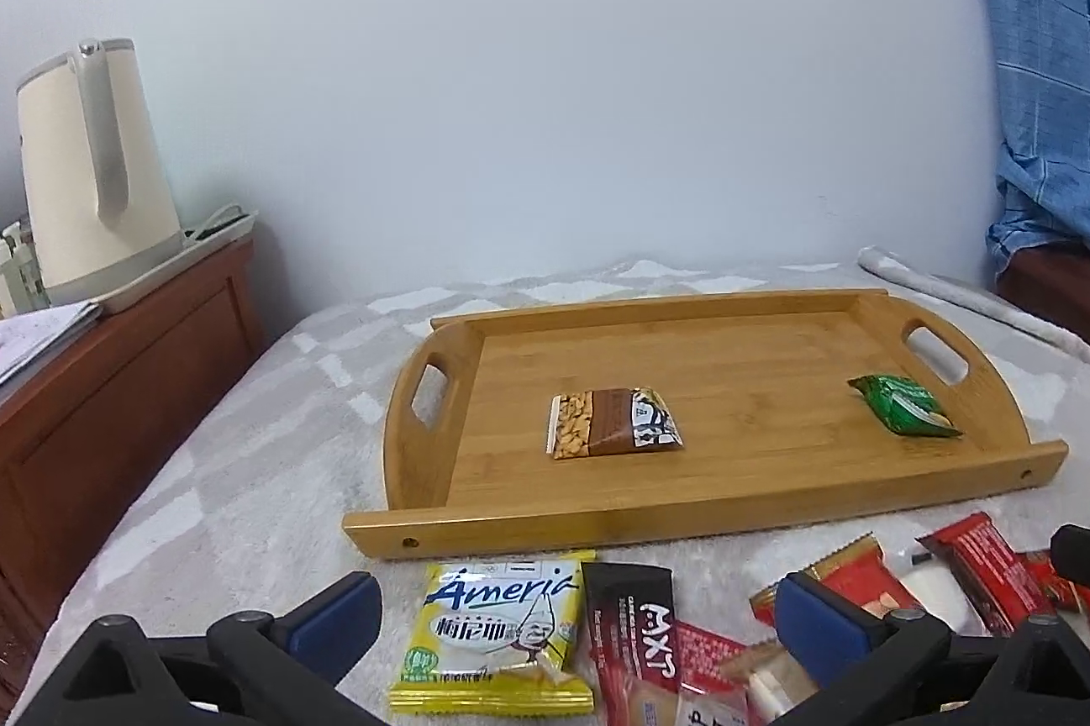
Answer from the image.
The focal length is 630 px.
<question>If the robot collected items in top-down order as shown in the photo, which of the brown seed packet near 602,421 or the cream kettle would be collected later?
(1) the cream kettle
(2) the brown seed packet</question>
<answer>(2)</answer>
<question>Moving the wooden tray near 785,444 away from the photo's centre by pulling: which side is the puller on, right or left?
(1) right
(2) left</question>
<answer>(1)</answer>
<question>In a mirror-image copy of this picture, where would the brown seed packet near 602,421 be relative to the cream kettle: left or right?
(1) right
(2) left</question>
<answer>(2)</answer>
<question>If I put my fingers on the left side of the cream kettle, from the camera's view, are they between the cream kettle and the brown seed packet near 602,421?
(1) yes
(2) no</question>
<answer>(2)</answer>
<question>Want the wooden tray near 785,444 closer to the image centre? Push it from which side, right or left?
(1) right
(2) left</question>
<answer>(1)</answer>
